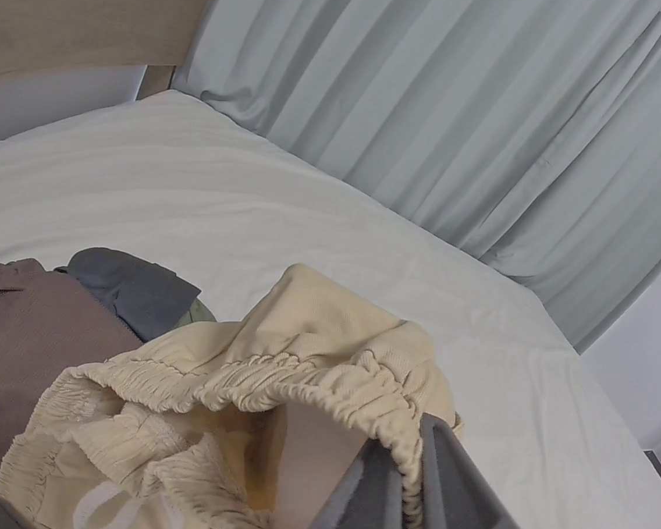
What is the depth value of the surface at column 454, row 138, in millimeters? 1051
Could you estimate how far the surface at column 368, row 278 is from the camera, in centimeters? 66.3
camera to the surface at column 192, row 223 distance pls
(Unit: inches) 20.0
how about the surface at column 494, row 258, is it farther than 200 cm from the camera Nope
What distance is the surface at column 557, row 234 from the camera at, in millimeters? 1197
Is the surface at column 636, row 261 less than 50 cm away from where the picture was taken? Nope
